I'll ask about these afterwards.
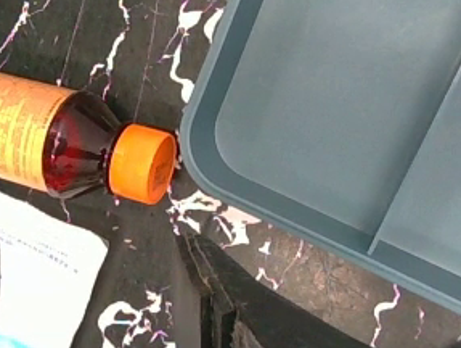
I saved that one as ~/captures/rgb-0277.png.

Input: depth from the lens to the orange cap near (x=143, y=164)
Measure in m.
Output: 0.231 m
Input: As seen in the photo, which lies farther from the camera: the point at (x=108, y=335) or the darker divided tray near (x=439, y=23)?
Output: The point at (x=108, y=335)
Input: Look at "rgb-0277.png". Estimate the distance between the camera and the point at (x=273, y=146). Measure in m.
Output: 0.252 m
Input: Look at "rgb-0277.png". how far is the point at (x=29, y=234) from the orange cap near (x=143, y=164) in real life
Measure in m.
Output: 0.074 m
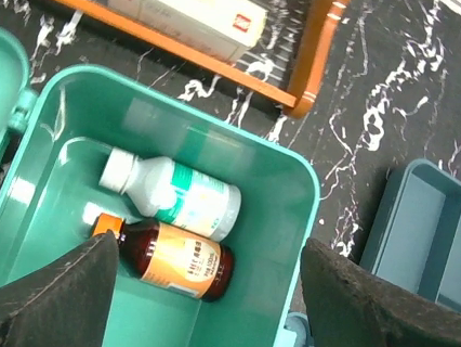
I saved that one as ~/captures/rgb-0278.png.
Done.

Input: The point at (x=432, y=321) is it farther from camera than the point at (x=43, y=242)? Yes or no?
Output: No
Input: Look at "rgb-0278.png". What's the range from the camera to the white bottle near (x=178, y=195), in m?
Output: 0.293 m
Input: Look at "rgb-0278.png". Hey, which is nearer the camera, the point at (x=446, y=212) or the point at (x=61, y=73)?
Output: The point at (x=61, y=73)
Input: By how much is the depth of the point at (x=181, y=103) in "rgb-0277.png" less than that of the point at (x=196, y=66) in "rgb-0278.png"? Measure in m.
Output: 0.103 m
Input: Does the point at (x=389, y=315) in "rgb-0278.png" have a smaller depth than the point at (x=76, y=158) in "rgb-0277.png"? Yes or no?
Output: Yes
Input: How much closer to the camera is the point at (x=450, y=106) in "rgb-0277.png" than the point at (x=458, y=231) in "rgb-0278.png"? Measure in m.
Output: 0.207 m
